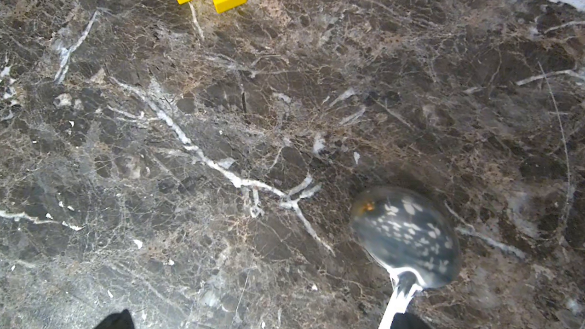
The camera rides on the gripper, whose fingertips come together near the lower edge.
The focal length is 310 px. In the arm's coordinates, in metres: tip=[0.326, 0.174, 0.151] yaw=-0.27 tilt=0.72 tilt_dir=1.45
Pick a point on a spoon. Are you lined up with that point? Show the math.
Spoon: pixel (407, 242)
Going straight down, the gripper lands at: (281, 270)
Gap right in the picture ≈ 0.082 m
Gap up in the picture ≈ 0.021 m
Picture right, in the arm's axes = (cos(yaw), sin(yaw)) = (cos(-0.27), sin(-0.27)) = (0.964, -0.267)
Picture up, in the arm's axes = (-sin(yaw), cos(yaw)) = (0.267, 0.964)
Move = gap right * picture right + gap up * picture up = 0.082 * (0.964, -0.267) + 0.021 * (0.267, 0.964) = (0.085, -0.002) m
Goal = tip + move = (0.326, 0.174) + (0.085, -0.002) = (0.411, 0.172) m
Length of the move = sqrt(0.085^2 + (-0.002)^2) = 0.085 m
Lined up (within 0.02 m)? 0.085 >= 0.02, so no
